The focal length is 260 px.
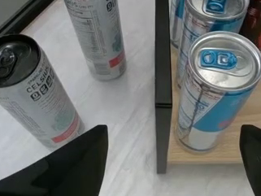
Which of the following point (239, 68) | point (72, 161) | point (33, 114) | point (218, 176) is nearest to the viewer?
point (72, 161)

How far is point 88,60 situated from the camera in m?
0.353

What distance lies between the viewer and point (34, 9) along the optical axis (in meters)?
0.458

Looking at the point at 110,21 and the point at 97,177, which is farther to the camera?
the point at 110,21

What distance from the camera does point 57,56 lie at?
0.416 m

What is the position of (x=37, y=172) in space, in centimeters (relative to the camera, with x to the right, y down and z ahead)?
(-2.3, 1.9, 6.8)

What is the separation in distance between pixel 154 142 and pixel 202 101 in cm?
16.0

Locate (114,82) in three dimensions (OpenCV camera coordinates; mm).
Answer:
(-22, -23, 386)

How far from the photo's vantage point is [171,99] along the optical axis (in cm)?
16.4

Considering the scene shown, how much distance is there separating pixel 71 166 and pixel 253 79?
13.9 centimetres

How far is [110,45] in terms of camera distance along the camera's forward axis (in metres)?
0.322

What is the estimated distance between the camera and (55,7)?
470mm

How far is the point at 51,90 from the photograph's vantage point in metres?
0.241

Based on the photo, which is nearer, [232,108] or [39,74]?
[232,108]

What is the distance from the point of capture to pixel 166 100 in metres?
0.165

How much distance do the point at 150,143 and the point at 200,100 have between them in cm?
16.1

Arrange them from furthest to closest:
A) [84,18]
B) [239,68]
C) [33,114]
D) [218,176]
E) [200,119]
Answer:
1. [218,176]
2. [84,18]
3. [33,114]
4. [200,119]
5. [239,68]

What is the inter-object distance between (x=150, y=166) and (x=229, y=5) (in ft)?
0.675

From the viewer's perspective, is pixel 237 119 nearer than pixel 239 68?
No

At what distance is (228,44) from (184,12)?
2.17 inches

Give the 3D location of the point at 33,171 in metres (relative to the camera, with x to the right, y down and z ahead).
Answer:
(-0.024, 0.019, 0.068)

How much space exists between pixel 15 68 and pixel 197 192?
0.765 ft

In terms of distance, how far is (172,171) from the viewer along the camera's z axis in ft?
1.044
